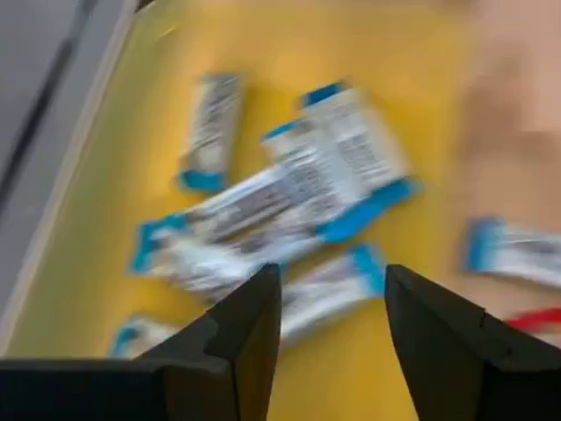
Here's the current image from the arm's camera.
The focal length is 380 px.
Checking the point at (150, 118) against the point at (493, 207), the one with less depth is the point at (493, 207).
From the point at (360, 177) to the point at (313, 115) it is 54 mm.
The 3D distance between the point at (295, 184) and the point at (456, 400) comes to 171 mm.
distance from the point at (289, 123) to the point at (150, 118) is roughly 95 mm
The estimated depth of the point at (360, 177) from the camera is 213 mm.
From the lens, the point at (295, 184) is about 227 mm away.
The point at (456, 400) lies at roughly 65 mm from the camera.
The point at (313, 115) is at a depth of 239 mm.
